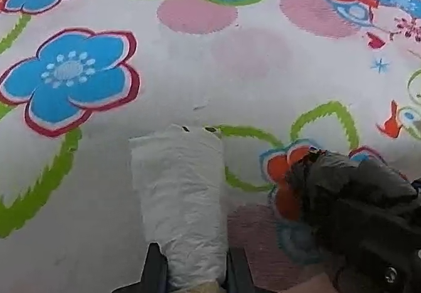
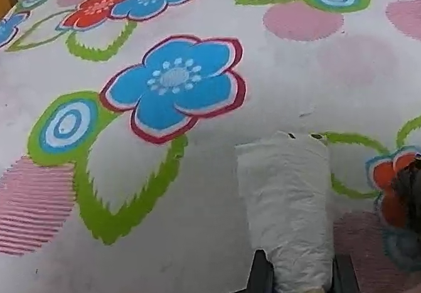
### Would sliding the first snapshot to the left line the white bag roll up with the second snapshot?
No.

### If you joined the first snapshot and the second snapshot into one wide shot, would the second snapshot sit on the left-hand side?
Yes.

